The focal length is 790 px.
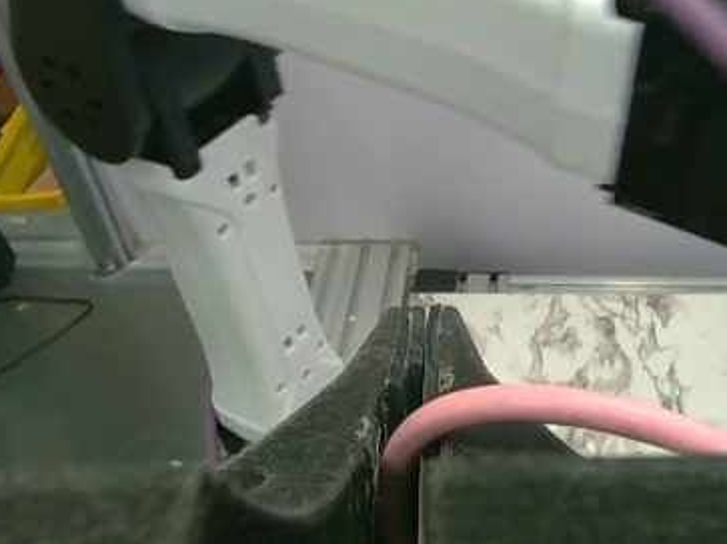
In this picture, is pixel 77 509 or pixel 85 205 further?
pixel 85 205

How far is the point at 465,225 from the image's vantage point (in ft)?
2.47

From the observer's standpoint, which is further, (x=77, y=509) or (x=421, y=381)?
(x=421, y=381)

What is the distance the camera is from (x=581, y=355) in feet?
2.15

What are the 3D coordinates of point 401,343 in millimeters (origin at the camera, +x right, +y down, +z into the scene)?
(6, 11, 121)

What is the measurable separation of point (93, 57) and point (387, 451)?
240 mm

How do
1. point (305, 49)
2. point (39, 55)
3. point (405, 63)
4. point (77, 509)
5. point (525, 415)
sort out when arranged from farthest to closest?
point (39, 55), point (305, 49), point (405, 63), point (525, 415), point (77, 509)

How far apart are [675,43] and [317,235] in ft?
2.15

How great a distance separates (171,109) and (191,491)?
0.29m

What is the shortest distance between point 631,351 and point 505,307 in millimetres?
119

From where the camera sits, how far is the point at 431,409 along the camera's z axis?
0.09 meters

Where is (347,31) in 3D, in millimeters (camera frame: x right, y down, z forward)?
(-4, -69, 223)

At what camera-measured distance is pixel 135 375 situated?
70.1cm

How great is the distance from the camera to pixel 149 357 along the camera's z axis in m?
0.71

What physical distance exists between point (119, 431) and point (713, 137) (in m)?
0.59

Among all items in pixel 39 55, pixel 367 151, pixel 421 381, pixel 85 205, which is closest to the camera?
pixel 421 381

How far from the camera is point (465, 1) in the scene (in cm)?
18.8

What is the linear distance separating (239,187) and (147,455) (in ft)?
1.16

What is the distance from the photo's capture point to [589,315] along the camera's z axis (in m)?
0.69

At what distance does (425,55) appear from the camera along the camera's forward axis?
209 millimetres

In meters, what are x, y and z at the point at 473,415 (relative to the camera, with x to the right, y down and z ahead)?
(0.012, 0.016, 0.088)

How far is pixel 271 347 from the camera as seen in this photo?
410mm

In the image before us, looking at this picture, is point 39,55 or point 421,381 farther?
point 39,55
